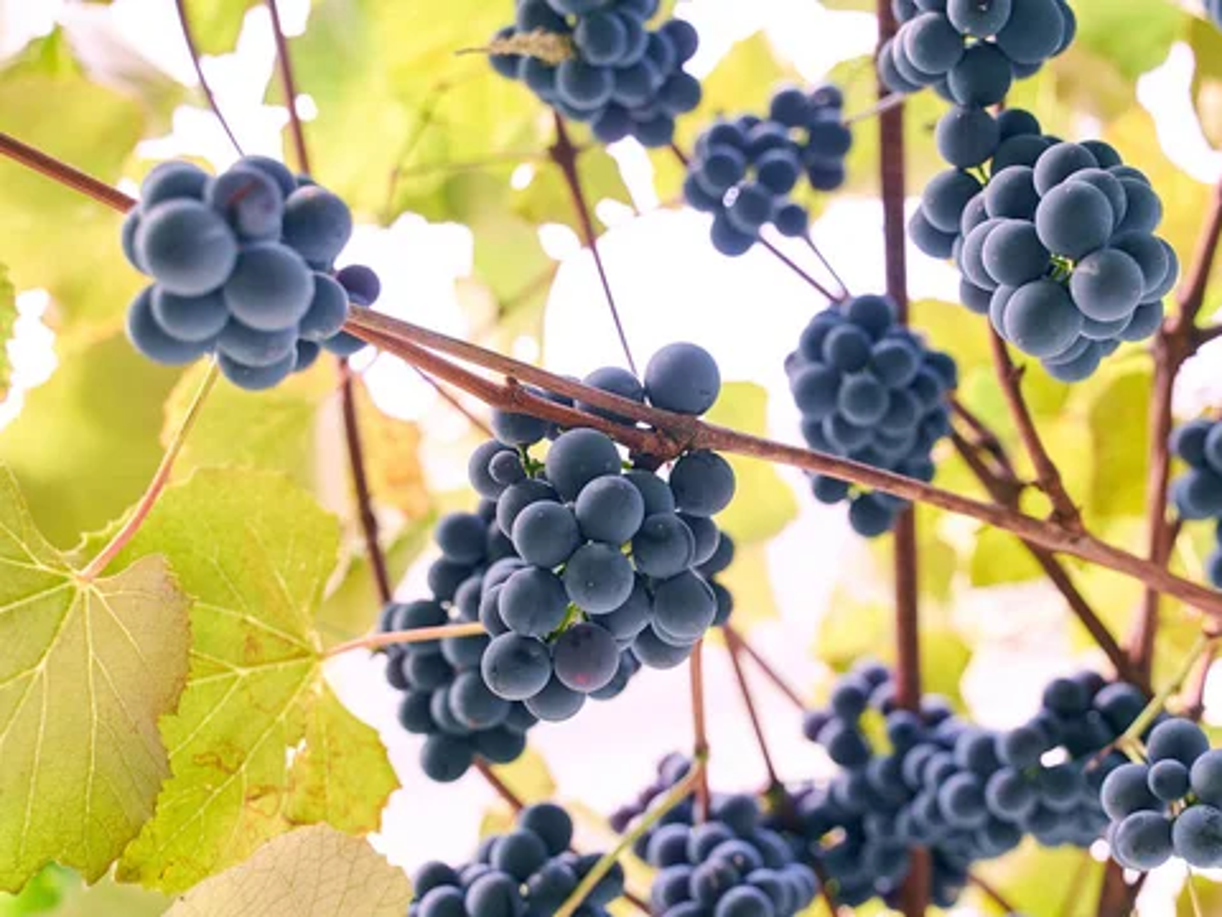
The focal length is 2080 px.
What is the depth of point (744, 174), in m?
0.57
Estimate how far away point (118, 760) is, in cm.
48.4
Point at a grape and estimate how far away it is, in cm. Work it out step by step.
Position in the image: (187, 248)
Endpoints: (143, 217), (227, 278)
Size in pixels = sqrt((227 - 143)^2 + (278 - 217)^2) = 104 px
Physical size ≈ 1.8 cm
Distance from the camera = focal length * physical size / size in pixels = 2080 * 1.8 / 104 = 36.0 cm
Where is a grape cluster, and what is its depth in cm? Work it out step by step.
Position in the image: (599, 546)
Endpoints: (538, 717), (675, 345)
Size in pixels = sqrt((675 - 538)^2 + (717 - 345)^2) = 396 px
Physical size ≈ 7.8 cm
Distance from the camera = focal length * physical size / size in pixels = 2080 * 7.8 / 396 = 41.0 cm
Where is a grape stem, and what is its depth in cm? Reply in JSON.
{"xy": [1162, 385], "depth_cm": 56.8}
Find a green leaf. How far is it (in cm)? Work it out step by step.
Position in the image: (250, 683)
Endpoints: (245, 469), (250, 852)
Size in pixels = sqrt((250 - 245)^2 + (852 - 469)^2) = 383 px
Physical size ≈ 10.1 cm
Distance from the camera = focal length * physical size / size in pixels = 2080 * 10.1 / 383 = 54.9 cm
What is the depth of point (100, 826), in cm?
48.5
